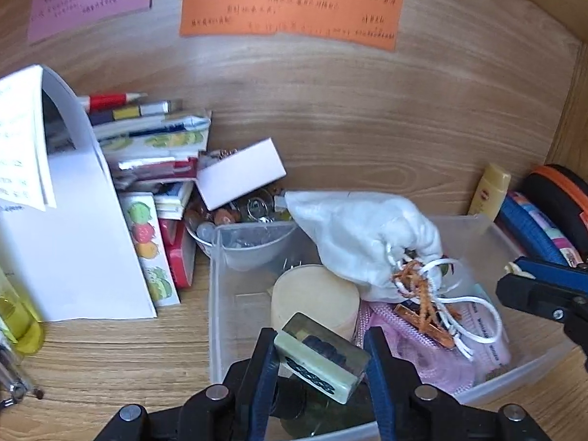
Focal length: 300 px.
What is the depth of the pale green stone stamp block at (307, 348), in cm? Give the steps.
Actual size ≈ 3.5 cm
Opposite edges: (278, 330), (360, 383)
Size in the image = √((360 - 278)² + (383 - 330)²) = 98 px
Depth = focal length × actual size / size in the image = 300 × 3.5 / 98 = 10.7 cm
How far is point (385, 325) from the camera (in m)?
0.185
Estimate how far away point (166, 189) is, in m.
0.194
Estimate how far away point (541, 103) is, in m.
0.305
